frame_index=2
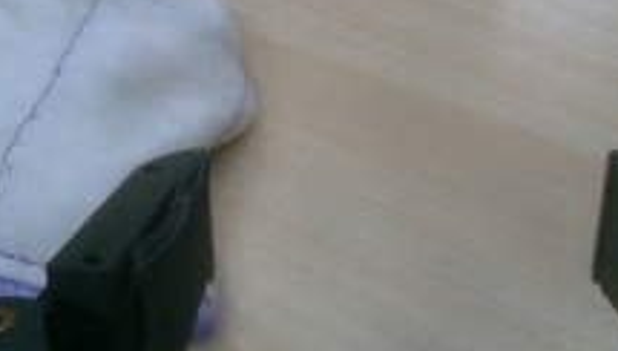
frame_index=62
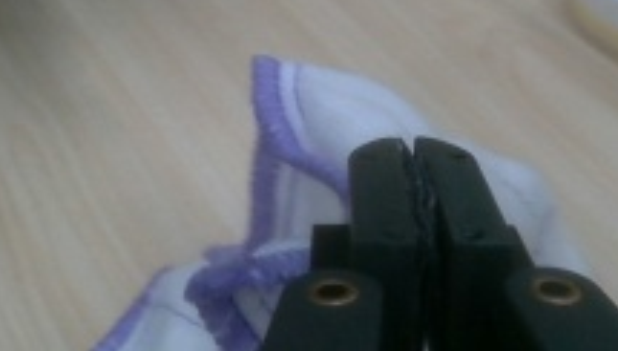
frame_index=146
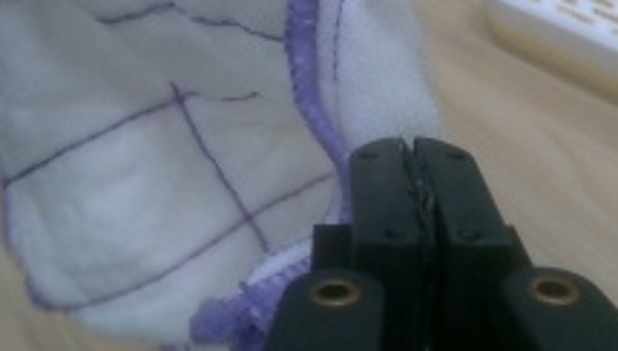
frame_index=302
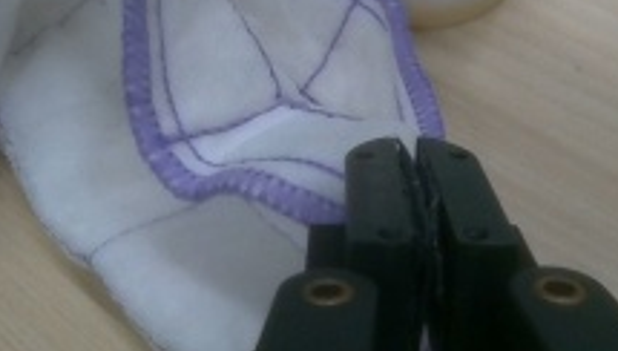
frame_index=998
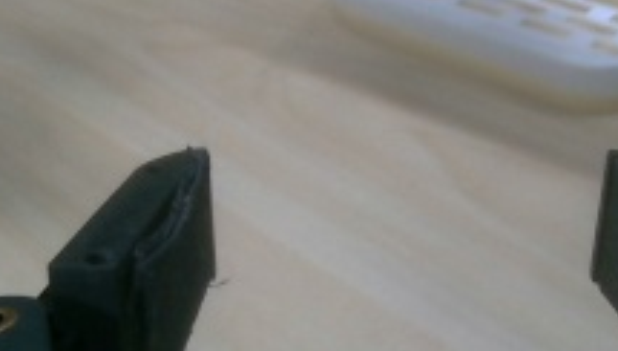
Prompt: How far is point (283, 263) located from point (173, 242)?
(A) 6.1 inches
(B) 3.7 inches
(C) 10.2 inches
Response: (A) 6.1 inches

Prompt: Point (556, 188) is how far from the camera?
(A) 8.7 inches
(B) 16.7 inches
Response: (A) 8.7 inches

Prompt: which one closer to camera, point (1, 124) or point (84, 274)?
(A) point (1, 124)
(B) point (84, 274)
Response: (B) point (84, 274)

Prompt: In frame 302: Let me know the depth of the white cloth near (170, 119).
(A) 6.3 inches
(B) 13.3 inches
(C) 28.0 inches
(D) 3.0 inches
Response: (A) 6.3 inches

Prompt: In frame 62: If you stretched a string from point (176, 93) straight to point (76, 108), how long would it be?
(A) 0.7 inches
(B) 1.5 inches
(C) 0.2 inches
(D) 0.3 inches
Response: (B) 1.5 inches

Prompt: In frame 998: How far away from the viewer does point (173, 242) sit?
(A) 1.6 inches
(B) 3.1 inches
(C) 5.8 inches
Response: (B) 3.1 inches

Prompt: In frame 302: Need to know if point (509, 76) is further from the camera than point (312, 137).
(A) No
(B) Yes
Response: (B) Yes

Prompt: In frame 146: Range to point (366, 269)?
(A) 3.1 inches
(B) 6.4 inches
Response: (A) 3.1 inches

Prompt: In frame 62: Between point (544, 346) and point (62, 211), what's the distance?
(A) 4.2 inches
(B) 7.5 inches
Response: (B) 7.5 inches

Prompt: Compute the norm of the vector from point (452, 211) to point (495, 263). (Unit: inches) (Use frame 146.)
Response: 0.4 inches

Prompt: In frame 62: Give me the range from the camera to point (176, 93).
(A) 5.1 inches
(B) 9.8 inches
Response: (B) 9.8 inches

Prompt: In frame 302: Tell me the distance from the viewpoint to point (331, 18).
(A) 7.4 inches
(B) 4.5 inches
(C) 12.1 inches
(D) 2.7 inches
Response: (A) 7.4 inches

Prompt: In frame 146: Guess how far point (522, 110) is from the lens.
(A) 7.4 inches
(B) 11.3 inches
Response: (B) 11.3 inches

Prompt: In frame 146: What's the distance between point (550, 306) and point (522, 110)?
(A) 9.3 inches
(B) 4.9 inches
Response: (A) 9.3 inches

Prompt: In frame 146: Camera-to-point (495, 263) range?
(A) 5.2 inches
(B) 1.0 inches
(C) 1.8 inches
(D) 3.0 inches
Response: (D) 3.0 inches

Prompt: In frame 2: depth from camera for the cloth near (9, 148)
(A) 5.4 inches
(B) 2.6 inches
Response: (A) 5.4 inches

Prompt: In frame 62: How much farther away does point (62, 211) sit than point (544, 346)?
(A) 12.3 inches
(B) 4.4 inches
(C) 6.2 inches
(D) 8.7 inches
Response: (C) 6.2 inches

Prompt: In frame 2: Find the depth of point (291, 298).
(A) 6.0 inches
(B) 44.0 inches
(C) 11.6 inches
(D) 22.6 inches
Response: (A) 6.0 inches

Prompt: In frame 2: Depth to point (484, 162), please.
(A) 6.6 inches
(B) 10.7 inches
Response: (A) 6.6 inches

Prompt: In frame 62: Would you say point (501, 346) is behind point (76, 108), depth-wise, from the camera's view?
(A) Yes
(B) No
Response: (B) No

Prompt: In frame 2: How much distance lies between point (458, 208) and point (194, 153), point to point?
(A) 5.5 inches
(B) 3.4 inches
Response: (B) 3.4 inches

